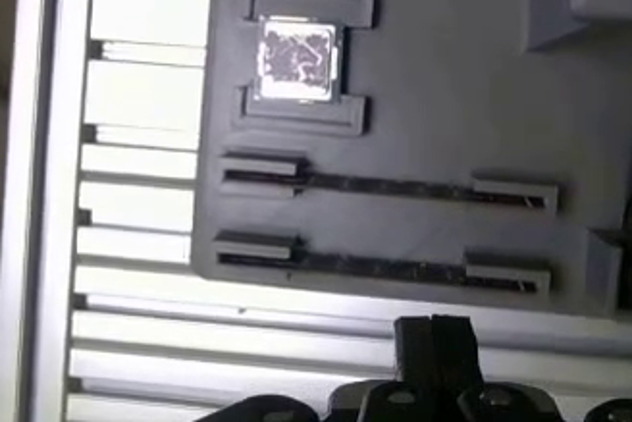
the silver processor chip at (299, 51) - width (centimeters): 3.6
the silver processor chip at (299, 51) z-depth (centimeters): 33.2
